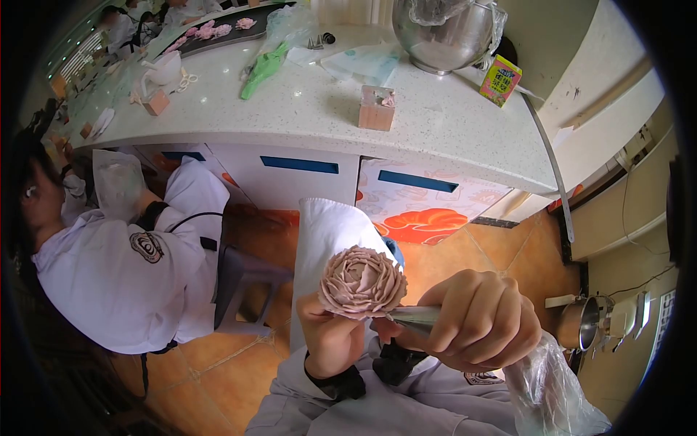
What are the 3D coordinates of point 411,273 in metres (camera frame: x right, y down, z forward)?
(0.347, 0.316, 1.087)

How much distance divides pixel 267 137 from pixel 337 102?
0.434 ft

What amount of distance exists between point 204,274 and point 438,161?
0.584 m

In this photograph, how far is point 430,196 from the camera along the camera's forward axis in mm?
624

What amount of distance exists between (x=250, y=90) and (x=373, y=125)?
0.252 meters

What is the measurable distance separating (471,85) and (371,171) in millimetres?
342

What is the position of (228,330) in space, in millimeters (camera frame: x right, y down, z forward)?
(-559, 570, 864)

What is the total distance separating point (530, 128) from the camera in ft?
1.169

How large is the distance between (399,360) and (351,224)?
268 mm

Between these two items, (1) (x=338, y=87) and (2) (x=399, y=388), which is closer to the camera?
(2) (x=399, y=388)

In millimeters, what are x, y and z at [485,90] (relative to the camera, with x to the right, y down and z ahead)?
(311, -268, 365)

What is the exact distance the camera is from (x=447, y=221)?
77.2 centimetres

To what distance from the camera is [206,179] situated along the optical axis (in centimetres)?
59.5

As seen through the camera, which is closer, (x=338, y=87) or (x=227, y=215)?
(x=338, y=87)

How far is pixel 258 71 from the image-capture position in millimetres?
358

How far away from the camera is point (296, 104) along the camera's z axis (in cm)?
35.4

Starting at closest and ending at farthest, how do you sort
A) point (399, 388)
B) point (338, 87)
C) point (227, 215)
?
1. point (399, 388)
2. point (338, 87)
3. point (227, 215)

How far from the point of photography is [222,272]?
578 mm

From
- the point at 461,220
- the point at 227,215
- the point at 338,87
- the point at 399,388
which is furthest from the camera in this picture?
the point at 227,215

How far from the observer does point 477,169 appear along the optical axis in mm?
325

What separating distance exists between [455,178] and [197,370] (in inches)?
54.78

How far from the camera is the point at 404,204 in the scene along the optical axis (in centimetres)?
70.5
